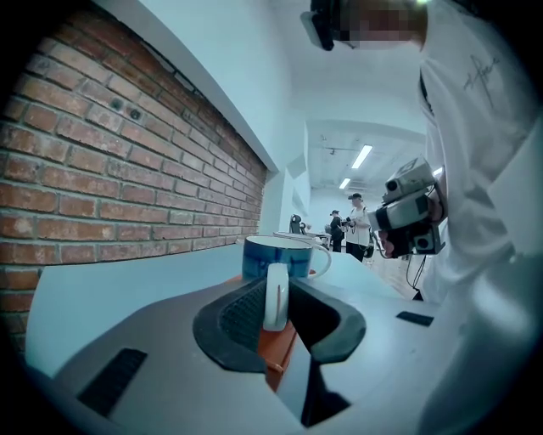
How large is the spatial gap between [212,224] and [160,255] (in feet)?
0.94

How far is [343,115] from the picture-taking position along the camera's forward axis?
1.09 m

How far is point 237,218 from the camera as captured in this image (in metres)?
0.82

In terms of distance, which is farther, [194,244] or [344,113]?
[344,113]

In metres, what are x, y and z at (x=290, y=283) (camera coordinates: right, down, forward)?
(0.013, 0.053, 0.094)

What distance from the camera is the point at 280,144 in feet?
3.46

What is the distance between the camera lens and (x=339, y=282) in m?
0.40

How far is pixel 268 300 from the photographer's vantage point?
0.09 meters

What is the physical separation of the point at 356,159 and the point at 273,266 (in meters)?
3.86

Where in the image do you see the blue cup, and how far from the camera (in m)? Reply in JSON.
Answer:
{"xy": [280, 254], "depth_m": 0.108}

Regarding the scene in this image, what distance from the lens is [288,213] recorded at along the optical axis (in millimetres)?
1400

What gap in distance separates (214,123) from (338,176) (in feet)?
15.27

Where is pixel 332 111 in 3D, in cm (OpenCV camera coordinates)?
(65.9, -118.7, 113.1)

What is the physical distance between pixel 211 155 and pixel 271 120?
55.8 centimetres

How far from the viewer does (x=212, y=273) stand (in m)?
0.35

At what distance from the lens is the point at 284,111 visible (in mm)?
1073

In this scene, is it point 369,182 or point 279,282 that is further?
point 369,182

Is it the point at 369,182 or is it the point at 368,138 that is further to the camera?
the point at 369,182
